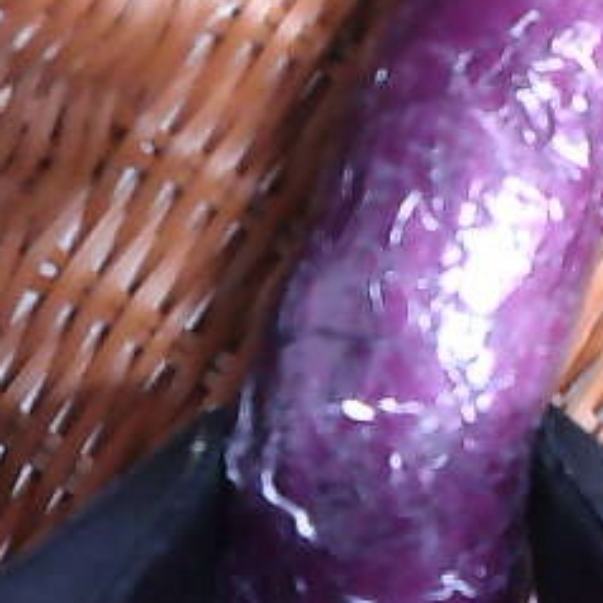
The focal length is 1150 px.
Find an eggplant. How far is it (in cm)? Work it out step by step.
Pixel: (393, 401)
Edge pixels: (334, 168), (601, 238)
Span in pixels = √((601 − 334)² + (238 − 168)²) = 276 px
True span ≈ 2.7 cm
Depth = focal length × true span / span in pixels = 1150 × 2.7 / 276 = 11.2 cm
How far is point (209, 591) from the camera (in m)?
0.09
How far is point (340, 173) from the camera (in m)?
0.11
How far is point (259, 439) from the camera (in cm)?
10.8
